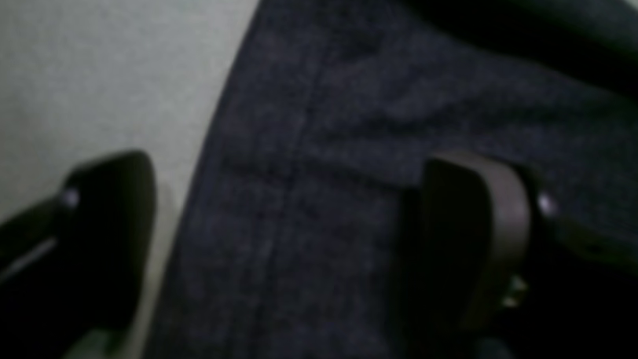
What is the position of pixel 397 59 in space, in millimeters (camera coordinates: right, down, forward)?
(22, -34, 125)

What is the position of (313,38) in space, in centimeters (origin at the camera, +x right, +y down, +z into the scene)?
(-0.2, -3.8, 12.0)

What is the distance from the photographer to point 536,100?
130mm

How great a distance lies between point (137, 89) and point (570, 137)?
0.126 m

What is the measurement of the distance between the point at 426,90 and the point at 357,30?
0.026 meters

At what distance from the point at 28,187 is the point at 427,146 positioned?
108 millimetres

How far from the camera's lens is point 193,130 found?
113mm

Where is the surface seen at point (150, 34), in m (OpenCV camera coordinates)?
(-0.050, -0.043, 0.126)

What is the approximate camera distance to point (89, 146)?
11.5 centimetres

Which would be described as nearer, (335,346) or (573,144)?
(335,346)

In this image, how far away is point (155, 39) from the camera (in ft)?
0.413

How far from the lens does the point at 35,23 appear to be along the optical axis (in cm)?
12.2

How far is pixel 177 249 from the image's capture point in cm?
9.8

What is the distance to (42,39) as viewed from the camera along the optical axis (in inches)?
4.76

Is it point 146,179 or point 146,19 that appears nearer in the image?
point 146,179

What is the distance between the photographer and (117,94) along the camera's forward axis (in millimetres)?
120

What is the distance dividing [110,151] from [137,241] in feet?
0.124

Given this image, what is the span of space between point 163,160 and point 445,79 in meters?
0.082

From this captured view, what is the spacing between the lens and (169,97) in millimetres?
120

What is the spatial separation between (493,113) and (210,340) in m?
0.098

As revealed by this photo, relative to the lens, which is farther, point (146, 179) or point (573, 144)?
point (573, 144)
